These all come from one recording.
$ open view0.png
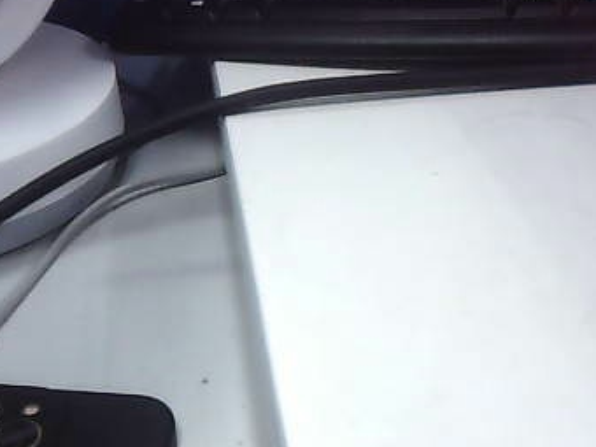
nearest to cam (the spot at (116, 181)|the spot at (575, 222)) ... spot at (575, 222)
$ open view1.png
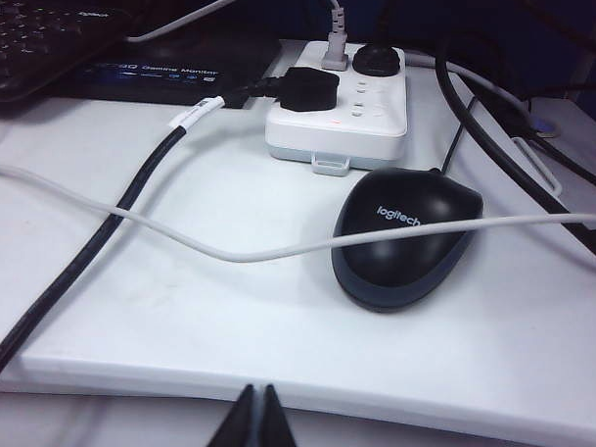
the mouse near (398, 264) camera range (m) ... 0.194
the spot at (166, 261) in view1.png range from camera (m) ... 0.219
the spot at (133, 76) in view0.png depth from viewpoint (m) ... 0.466
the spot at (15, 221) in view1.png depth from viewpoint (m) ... 0.234
